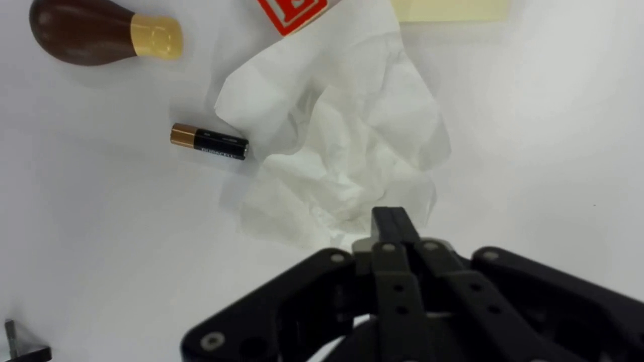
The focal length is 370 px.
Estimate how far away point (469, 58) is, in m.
0.22
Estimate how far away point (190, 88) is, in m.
0.23
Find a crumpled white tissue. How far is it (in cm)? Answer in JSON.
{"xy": [347, 161], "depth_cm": 22.3}
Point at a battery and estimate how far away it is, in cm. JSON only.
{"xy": [211, 142], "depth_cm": 23.0}
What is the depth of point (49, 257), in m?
0.28
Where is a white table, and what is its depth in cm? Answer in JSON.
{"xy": [528, 151], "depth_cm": 24.1}
